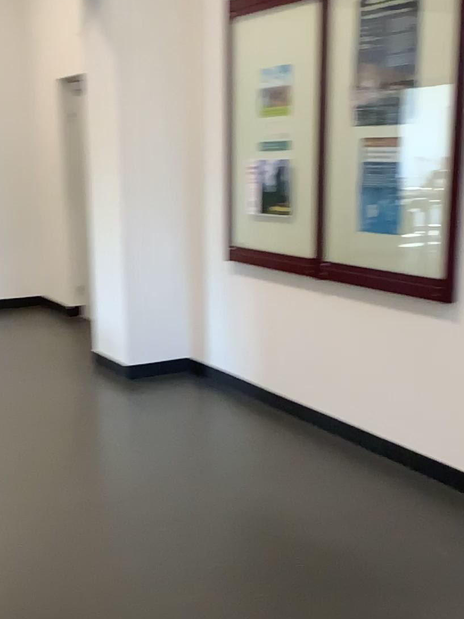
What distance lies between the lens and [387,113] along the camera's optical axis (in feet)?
13.1

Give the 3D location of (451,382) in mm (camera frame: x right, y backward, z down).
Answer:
(923, -3836, 308)

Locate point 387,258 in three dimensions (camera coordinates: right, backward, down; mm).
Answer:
(694, -4097, -225)

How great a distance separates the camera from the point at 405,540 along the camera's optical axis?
133 inches

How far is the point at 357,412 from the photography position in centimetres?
440

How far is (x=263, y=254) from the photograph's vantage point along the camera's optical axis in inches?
194

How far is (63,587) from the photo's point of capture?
2.98 m

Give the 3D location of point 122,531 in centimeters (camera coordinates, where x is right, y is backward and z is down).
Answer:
(-42, -343, 85)

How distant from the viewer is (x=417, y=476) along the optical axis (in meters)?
4.03

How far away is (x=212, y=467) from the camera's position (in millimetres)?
4148

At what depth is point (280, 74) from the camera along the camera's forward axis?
15.3 ft

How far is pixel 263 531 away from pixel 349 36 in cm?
224

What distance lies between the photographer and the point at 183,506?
3686 mm
